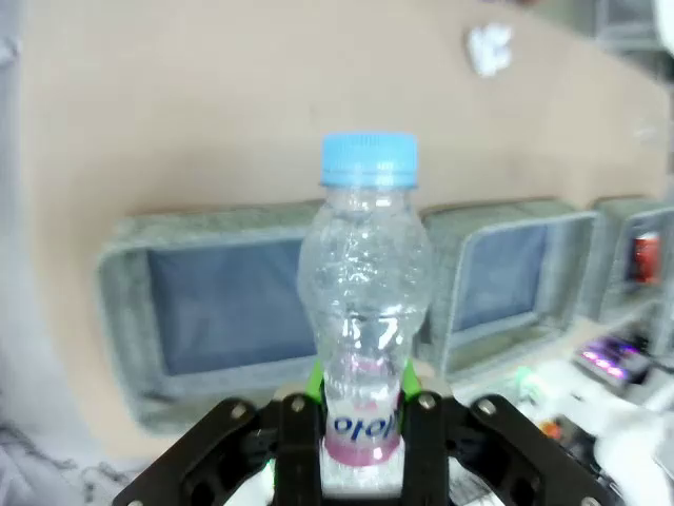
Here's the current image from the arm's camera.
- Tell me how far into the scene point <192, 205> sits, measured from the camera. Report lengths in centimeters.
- About 36.5 cm
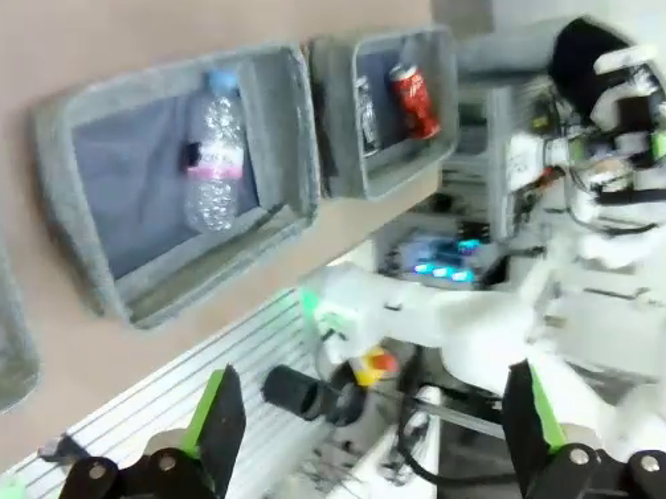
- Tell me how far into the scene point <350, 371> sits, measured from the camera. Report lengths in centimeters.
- About 107.1 cm
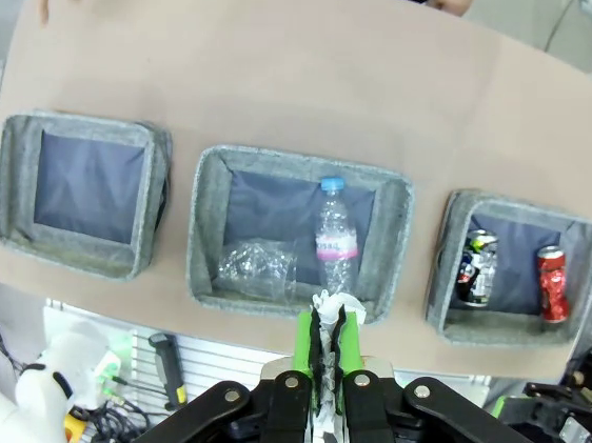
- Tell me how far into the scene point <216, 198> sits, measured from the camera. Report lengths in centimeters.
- About 54.8 cm
